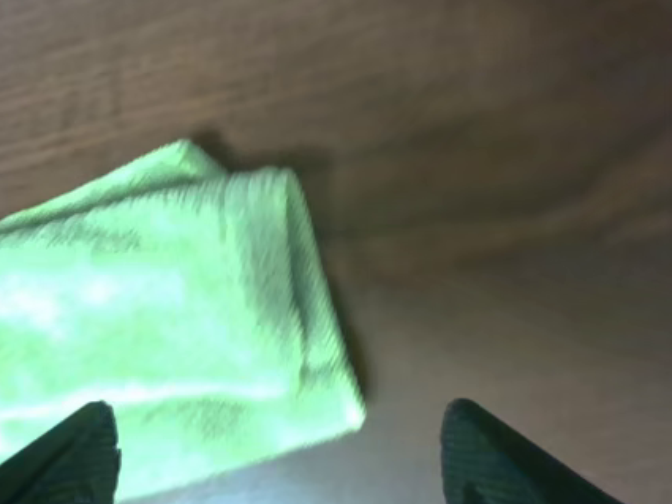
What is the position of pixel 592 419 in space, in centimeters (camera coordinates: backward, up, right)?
(-17.1, -5.3, 7.9)

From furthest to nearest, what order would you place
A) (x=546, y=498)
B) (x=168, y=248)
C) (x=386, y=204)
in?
(x=386, y=204) > (x=168, y=248) > (x=546, y=498)

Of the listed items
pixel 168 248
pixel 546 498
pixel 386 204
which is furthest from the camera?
pixel 386 204

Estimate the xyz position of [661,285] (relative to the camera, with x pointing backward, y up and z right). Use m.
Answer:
(-0.175, -0.010, 0.102)

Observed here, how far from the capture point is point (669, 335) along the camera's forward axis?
0.173 m

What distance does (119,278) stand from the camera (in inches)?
6.54

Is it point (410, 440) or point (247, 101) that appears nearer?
point (410, 440)

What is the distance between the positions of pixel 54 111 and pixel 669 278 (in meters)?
0.237

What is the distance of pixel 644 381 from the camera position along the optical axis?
0.171 m

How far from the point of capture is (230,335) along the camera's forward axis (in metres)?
0.161

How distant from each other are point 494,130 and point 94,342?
158 mm

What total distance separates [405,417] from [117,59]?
0.181m

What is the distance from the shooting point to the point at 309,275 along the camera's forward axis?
171mm

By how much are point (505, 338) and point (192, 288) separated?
10.4 cm

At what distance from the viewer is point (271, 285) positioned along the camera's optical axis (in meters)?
0.160

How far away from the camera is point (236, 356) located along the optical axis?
6.37 inches

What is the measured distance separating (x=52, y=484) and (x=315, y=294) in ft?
0.358

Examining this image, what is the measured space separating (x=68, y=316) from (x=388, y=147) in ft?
0.423

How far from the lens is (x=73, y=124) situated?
20.4 cm

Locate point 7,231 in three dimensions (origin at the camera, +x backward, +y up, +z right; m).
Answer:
(-0.195, 0.009, -0.135)

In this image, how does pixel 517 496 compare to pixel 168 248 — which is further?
pixel 168 248

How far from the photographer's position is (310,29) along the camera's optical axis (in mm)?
199

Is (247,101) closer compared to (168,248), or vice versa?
(168,248)
